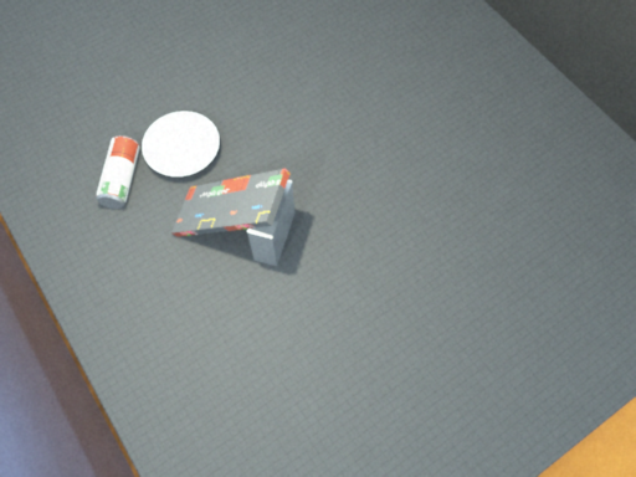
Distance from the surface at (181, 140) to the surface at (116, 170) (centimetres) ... 15
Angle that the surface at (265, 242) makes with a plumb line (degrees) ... 1
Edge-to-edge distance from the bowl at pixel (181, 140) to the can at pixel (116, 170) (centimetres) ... 1
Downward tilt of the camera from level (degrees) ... 65
